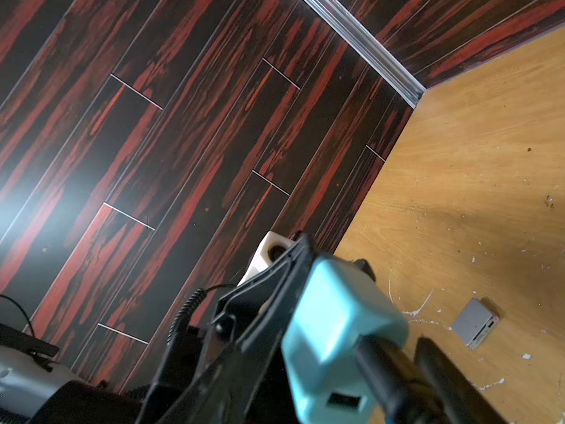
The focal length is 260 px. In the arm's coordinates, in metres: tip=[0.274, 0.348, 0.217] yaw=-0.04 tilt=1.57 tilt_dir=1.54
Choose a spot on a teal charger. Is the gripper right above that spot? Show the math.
Teal charger: pixel (340, 330)
Spot straight below the gripper: (323, 354)
Error right in the image ≈ 0.022 m
Error up in the image ≈ -0.010 m, after correcting for the viewing angle (in raw pixels, the point is above the landing spot)
Image right, in the arm's axes = (cos(yaw), sin(yaw)) = (cos(-0.04), sin(-0.04)) = (0.999, -0.040)
Image up, in the arm's axes = (-sin(yaw), cos(yaw)) = (0.040, 0.999)
Move = error right × image right + error up × image up = 0.022 × (0.999, -0.040) + (-0.010) × (0.040, 0.999) = (0.022, -0.011) m
New position = tip + move = (0.274, 0.348) + (0.022, -0.011) = (0.296, 0.337) m
Length of the move = √(0.022² + (-0.011)²) = 0.025 m
Lined up (within 0.02 m)? 0.025 ≥ 0.02, so no
